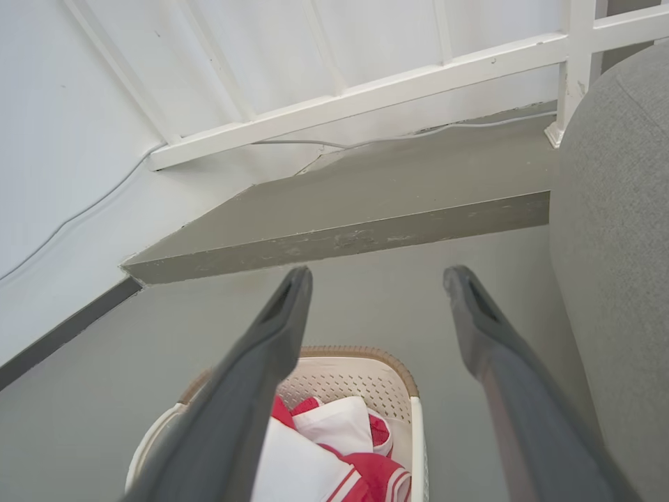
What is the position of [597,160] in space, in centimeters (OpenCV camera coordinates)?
(19.8, -6.9, 23.5)

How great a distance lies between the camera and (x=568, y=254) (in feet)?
0.961

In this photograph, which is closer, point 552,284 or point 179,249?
point 552,284

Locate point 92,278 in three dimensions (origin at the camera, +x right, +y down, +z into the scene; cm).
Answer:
(-55.7, 6.3, 83.3)

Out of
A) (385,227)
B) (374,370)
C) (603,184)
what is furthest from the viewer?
(385,227)

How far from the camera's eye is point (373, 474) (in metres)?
0.351

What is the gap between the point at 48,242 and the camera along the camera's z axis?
29.72 inches

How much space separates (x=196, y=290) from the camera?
31.29 inches

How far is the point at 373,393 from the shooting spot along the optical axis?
0.403m

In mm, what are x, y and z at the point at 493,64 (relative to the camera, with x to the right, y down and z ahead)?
(254, -299, 516)

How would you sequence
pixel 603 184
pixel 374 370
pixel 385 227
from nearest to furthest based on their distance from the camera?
pixel 603 184 → pixel 374 370 → pixel 385 227

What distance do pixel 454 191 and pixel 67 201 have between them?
777 mm

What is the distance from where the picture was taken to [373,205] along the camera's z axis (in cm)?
65.0

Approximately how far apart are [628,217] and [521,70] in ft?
1.428

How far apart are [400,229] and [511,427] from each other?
0.561 metres

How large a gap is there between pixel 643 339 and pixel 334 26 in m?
0.803

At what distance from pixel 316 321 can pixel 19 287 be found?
2.173 ft

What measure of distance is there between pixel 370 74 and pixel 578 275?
69.3 centimetres

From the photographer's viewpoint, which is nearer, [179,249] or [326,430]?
[326,430]

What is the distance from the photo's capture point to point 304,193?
0.792 metres

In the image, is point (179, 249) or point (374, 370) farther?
point (179, 249)

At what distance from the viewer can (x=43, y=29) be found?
609 mm

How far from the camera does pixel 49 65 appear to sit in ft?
2.081
